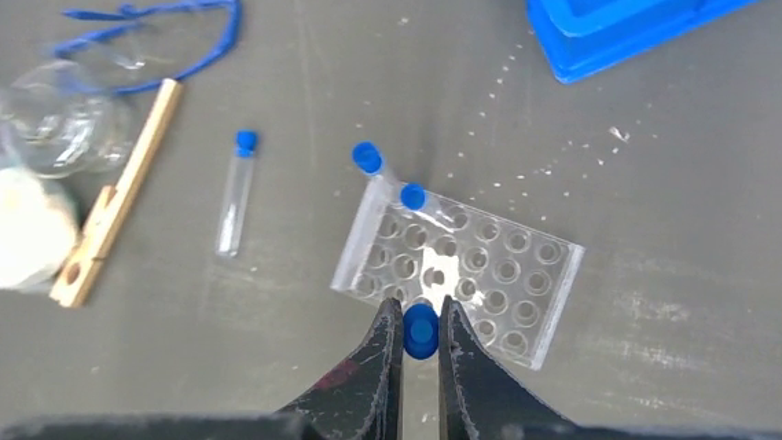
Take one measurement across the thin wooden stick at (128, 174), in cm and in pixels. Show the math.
Physical size ≈ 17.8 cm
Opposite edges: (63, 306), (175, 81)
Size in pixels = sqrt((175 - 63)^2 + (306 - 81)^2) = 251 px
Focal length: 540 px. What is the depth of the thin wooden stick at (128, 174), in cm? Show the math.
Depth = focal length * physical size / size in pixels = 540 * 17.8 / 251 = 38.3 cm
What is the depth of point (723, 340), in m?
0.322
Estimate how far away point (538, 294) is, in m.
0.338
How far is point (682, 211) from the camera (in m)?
0.330
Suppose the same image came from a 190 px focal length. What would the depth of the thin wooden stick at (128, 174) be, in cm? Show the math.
Depth = focal length * physical size / size in pixels = 190 * 17.8 / 251 = 13.5 cm
